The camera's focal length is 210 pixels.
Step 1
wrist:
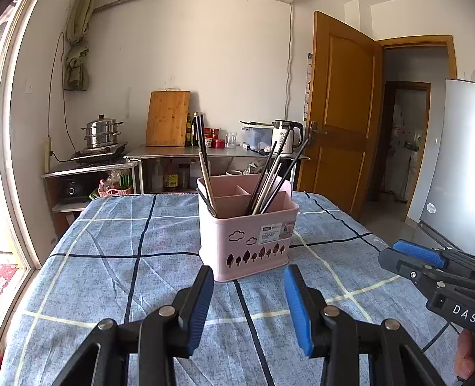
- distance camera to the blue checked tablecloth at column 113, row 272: 29.0 cm
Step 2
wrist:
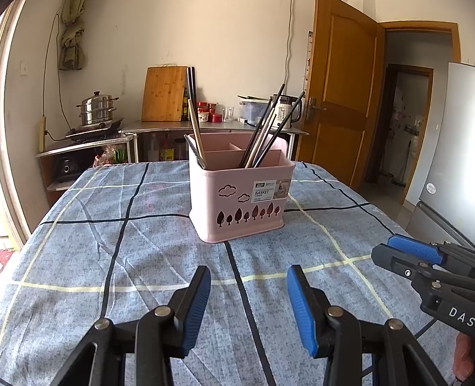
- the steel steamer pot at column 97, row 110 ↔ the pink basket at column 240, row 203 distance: 130.4 cm
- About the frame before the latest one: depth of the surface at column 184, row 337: 6.0 cm
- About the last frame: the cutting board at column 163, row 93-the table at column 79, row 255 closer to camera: The table
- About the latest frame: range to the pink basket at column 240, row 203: 29.8 cm
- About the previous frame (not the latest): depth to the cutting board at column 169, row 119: 146.9 cm
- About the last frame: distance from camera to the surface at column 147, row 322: 6.2 cm
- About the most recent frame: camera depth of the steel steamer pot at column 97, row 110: 106.5 cm
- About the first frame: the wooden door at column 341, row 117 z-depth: 146.2 cm
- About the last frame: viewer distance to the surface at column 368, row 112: 150.4 cm
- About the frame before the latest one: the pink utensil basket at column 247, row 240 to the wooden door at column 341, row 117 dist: 155.9 cm
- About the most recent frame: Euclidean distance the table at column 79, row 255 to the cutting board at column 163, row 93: 144.6 cm
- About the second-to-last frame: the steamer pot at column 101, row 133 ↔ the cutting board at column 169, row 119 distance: 51.8 cm
